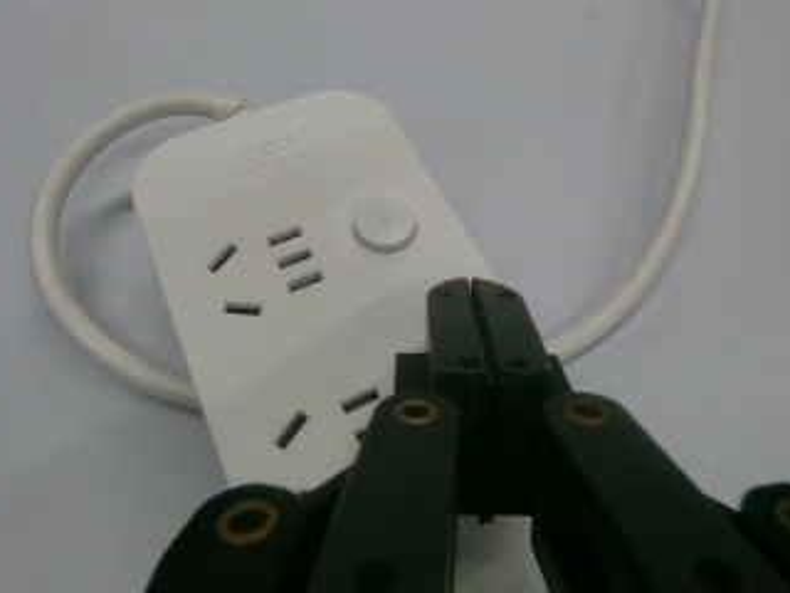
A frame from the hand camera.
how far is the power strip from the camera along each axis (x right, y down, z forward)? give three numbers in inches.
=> (-1.1, -0.1, 4.6)
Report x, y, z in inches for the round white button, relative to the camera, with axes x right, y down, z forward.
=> (-0.3, -0.6, 4.8)
